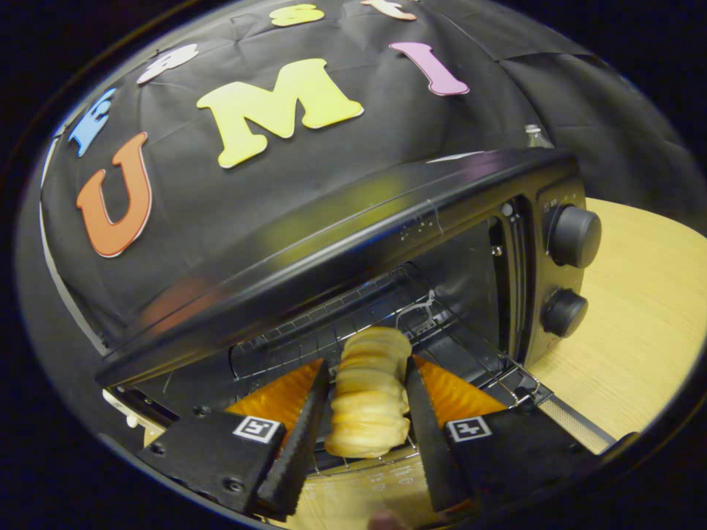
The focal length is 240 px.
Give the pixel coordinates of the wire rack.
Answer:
(326, 324)

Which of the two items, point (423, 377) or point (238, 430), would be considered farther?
point (423, 377)

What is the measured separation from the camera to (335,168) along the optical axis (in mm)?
447

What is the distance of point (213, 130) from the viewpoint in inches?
15.10

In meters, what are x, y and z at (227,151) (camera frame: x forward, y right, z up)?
(0.400, -0.268, 0.274)

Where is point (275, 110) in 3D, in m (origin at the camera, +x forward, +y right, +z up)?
(0.403, -0.177, 0.392)

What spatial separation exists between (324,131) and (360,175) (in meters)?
0.140

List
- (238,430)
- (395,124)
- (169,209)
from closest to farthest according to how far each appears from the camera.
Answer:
(238,430) → (169,209) → (395,124)

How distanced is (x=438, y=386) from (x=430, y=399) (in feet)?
0.042

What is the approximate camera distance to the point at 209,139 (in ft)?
1.266

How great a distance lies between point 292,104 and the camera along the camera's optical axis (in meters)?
0.407

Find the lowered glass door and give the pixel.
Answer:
[370, 478]

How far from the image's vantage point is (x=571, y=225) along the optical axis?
82 mm

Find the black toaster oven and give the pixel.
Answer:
(363, 235)

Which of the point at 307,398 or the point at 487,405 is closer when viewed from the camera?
the point at 487,405

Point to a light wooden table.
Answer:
(635, 324)

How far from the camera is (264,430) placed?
59 millimetres

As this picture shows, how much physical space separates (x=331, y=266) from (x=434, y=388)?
8.4cm

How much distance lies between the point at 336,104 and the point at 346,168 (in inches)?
7.63

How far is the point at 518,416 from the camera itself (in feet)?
0.178

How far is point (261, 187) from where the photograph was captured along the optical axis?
428mm
